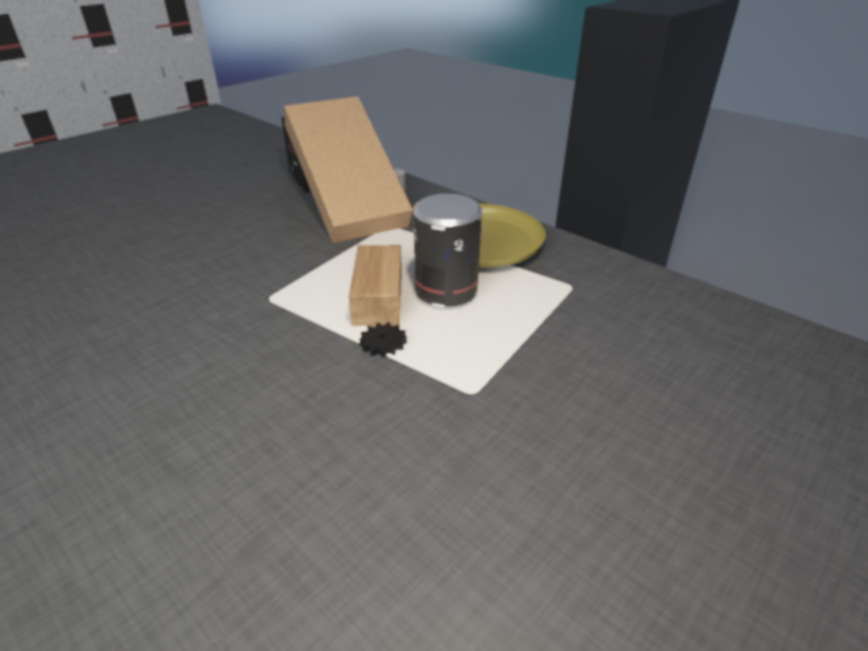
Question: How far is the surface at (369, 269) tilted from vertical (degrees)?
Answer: 90 degrees

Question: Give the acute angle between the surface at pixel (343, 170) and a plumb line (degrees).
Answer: 63 degrees

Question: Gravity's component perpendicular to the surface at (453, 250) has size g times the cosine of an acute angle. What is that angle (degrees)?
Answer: 90 degrees

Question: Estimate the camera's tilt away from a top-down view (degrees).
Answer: 53 degrees

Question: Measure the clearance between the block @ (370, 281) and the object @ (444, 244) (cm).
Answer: 1.6 cm

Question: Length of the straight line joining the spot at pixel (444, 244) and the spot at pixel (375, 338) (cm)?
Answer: 12.1 cm

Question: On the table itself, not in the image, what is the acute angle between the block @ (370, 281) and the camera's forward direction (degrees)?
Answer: 1 degree

